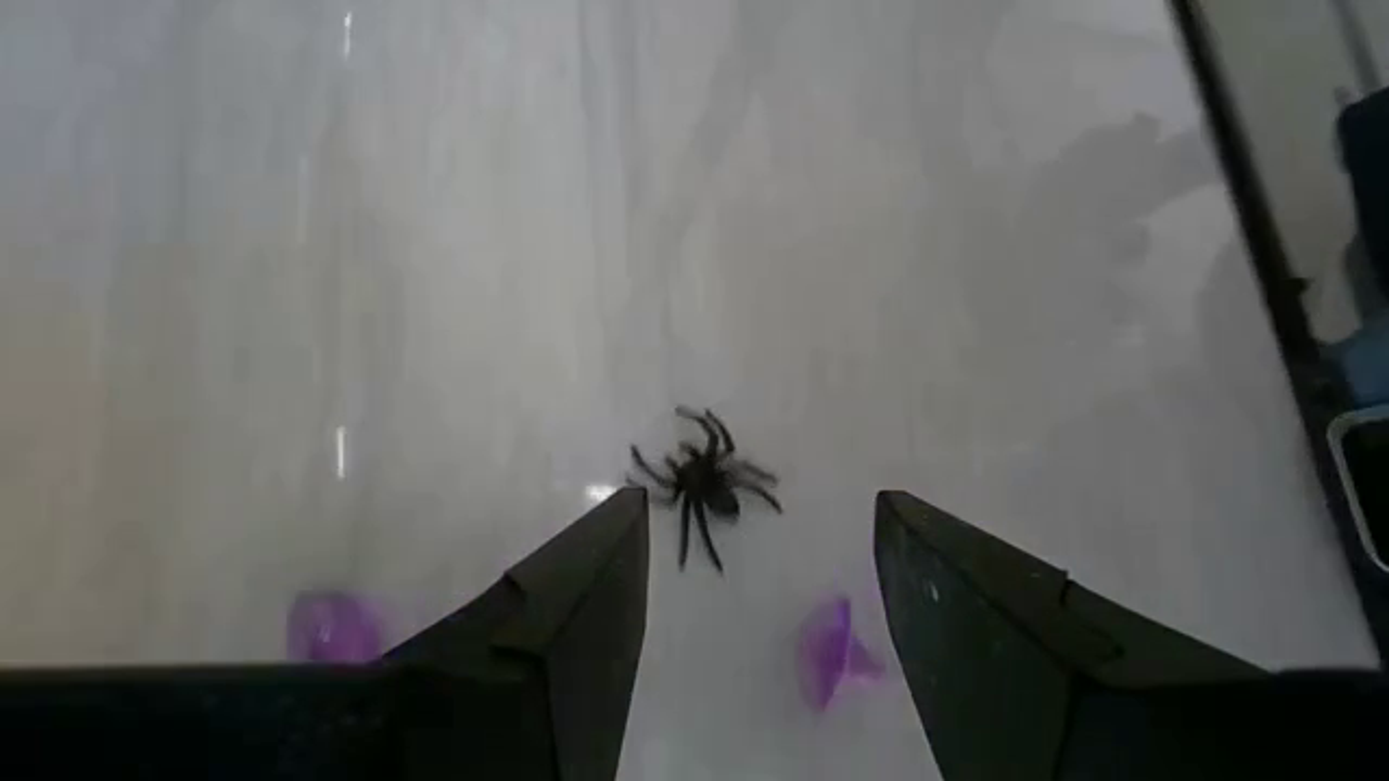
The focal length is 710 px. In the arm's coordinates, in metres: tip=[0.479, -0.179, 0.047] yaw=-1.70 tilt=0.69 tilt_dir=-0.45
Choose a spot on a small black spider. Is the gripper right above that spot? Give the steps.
Small black spider: at (702, 480)
Going straight down, the gripper lands at: (697, 545)
Offset right in the image ~ 0.001 m
Offset up in the image ~ 0.013 m
Image right, in the arm's axes = (cos(yaw), sin(yaw)) = (cos(-1.70), sin(-1.70)) = (-0.129, -0.992)
Image up, in the arm's axes = (-sin(yaw), cos(yaw)) = (0.992, -0.129)
Move = offset right * image right + offset up * image up = 0.001 * (-0.129, -0.992) + 0.013 * (0.992, -0.129) = (0.013, -0.003) m
Goal = tip + move = (0.479, -0.179) + (0.013, -0.003) = (0.492, -0.182) m
Distance to move = sqrt(0.013**2 + (-0.003)**2) = 0.013 m
Lined up (within 0.02 m)? 0.013 < 0.02, so yes
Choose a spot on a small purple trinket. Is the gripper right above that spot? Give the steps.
Small purple trinket: at (335, 628)
Going straight down, the gripper lands at: (697, 545)
Offset right in the image ~ -0.069 m
Offset up in the image ~ -0.017 m
Image right, in the arm's axes = (cos(yaw), sin(yaw)) = (cos(-1.70), sin(-1.70)) = (-0.129, -0.992)
Image up, in the arm's axes = (-sin(yaw), cos(yaw)) = (0.992, -0.129)
Move = offset right * image right + offset up * image up = -0.069 * (-0.129, -0.992) + (-0.017) * (0.992, -0.129) = (-0.008, 0.071) m
Goal = tip + move = (0.479, -0.179) + (-0.008, 0.071) = (0.471, -0.108) m
Distance to move = sqrt((-0.008)**2 + 0.071**2) = 0.071 m
Lined up (within 0.02 m)? 0.071 >= 0.02, so no
